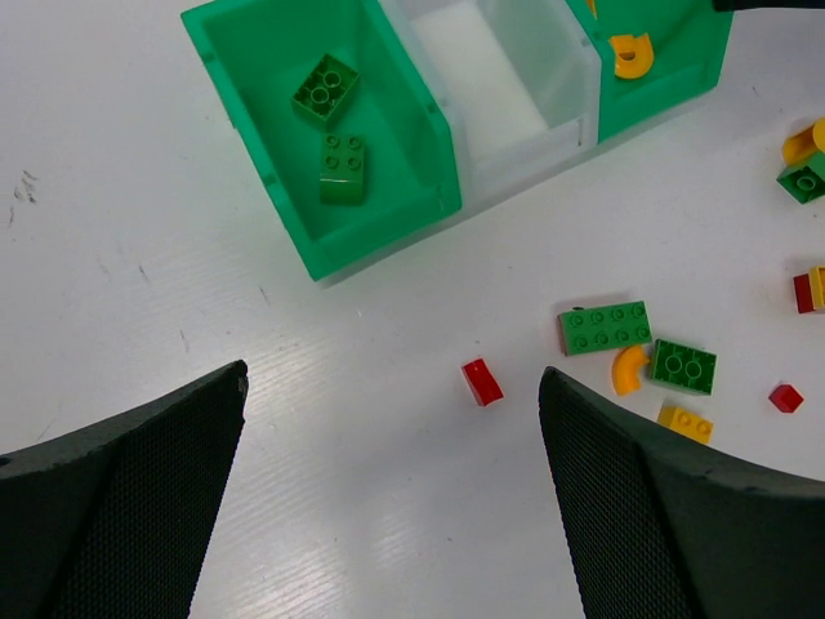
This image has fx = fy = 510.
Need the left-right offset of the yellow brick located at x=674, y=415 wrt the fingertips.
Right: 19.9 cm
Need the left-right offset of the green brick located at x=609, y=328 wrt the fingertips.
Right: 14.7 cm
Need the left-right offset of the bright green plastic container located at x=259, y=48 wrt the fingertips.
Left: 10.6 cm
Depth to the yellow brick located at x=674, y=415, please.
Around 36.9 cm
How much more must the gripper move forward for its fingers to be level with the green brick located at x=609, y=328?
Around 14.4 cm
